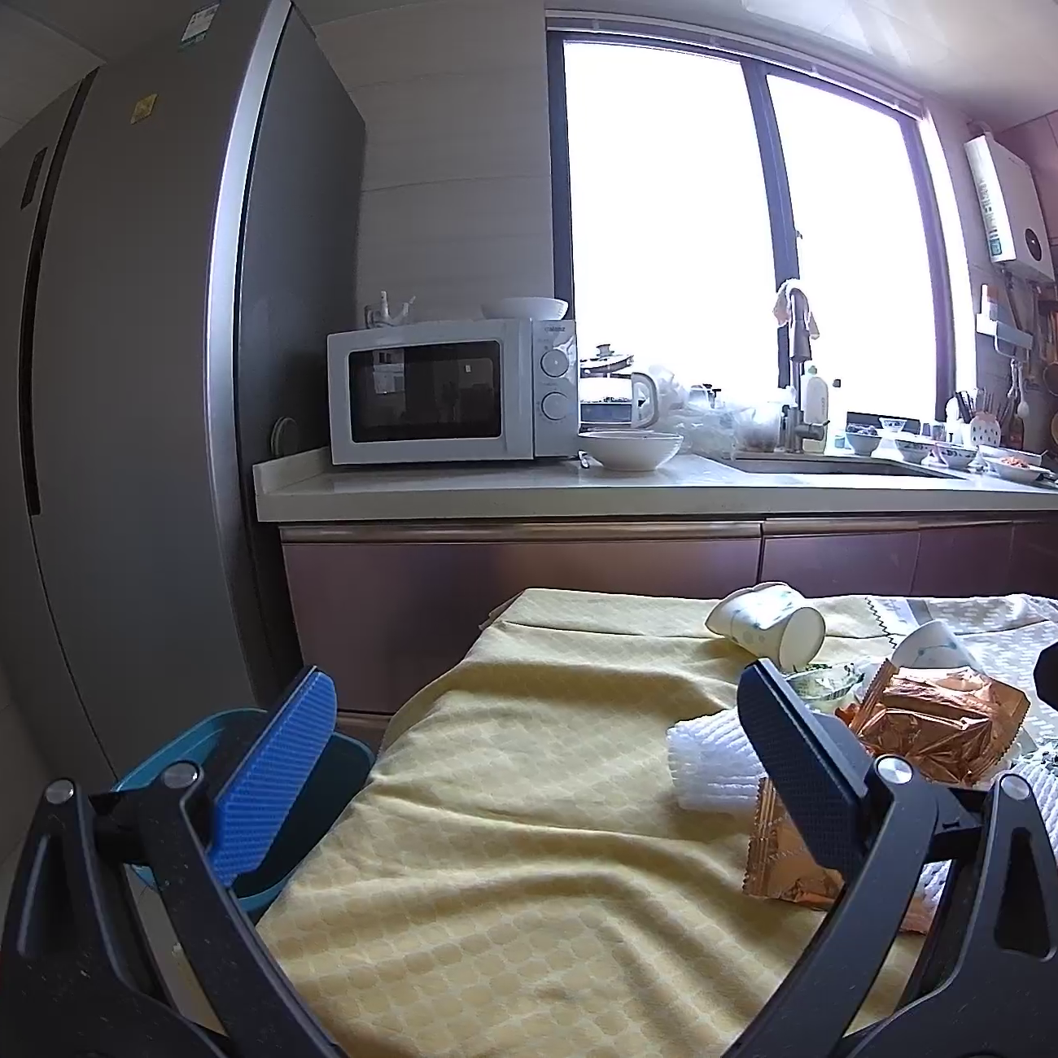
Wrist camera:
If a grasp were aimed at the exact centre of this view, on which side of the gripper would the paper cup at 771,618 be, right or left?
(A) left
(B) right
(B)
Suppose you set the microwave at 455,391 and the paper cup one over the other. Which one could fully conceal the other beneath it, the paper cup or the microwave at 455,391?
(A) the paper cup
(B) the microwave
(B)
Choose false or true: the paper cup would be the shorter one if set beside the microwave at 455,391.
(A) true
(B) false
(A)
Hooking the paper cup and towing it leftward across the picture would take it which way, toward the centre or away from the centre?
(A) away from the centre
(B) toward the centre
(B)
